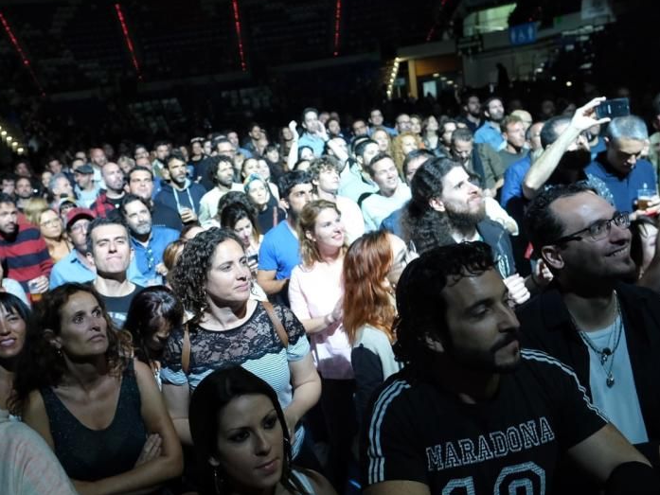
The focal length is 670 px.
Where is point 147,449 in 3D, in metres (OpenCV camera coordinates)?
(-0.66, 0.73, 2.37)

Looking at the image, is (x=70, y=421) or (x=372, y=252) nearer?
(x=70, y=421)

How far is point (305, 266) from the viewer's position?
3.79 meters

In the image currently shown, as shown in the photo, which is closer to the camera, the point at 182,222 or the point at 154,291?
the point at 154,291

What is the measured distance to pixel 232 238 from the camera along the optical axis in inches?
122

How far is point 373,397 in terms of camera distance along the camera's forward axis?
1677 millimetres

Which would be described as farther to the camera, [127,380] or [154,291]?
[154,291]

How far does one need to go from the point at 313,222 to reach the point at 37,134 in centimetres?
1810

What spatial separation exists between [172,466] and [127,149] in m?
12.3

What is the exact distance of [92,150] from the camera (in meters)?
11.1

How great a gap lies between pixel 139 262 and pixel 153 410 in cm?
277

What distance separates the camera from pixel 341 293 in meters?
3.52

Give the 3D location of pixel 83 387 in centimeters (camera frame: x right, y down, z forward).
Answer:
(-92, 53, 245)

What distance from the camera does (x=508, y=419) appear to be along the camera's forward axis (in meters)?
1.62

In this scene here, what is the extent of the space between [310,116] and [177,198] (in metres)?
3.61

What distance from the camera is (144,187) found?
20.7 ft

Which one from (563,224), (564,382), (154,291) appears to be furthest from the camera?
(154,291)

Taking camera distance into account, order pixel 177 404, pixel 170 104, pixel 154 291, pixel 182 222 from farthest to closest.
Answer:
1. pixel 170 104
2. pixel 182 222
3. pixel 154 291
4. pixel 177 404

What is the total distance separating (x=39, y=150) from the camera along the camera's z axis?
54.6ft

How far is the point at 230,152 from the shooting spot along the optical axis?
8.25m

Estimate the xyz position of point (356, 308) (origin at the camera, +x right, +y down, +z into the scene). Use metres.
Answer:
(0.12, 0.27, 3.05)

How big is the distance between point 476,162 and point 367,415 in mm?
5847

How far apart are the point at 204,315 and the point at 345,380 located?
0.87 meters
